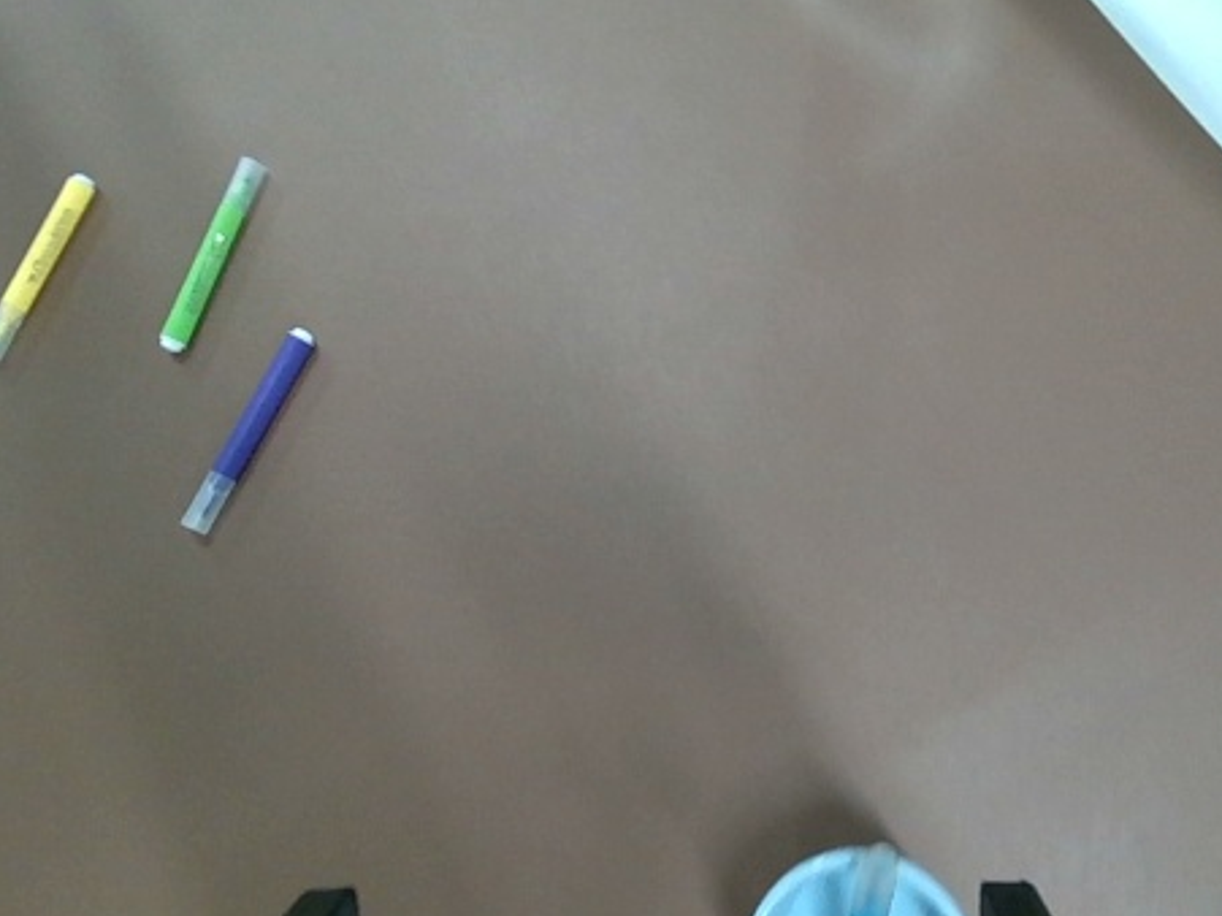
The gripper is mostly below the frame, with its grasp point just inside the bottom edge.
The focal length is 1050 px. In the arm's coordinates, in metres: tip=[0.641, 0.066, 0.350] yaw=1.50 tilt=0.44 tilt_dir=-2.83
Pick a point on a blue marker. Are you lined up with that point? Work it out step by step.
Blue marker: at (876, 873)
Spot straight below the gripper: (826, 858)
Offset right in the image ≈ 0.019 m
Offset up in the image ≈ -0.006 m
Image right, in the arm's axes = (cos(yaw), sin(yaw)) = (cos(1.50), sin(1.50)) = (0.071, 0.997)
Image up, in the arm's axes = (-sin(yaw), cos(yaw)) = (-0.997, 0.071)
Move = offset right × image right + offset up × image up = 0.019 × (0.071, 0.997) + (-0.006) × (-0.997, 0.071) = (0.007, 0.019) m
New position = tip + move = (0.641, 0.066) + (0.007, 0.019) = (0.648, 0.085) m
Length of the move = √(0.007² + 0.019²) = 0.02025 m
Lined up (within 0.02 m)? 0.02025 ≥ 0.02, so no
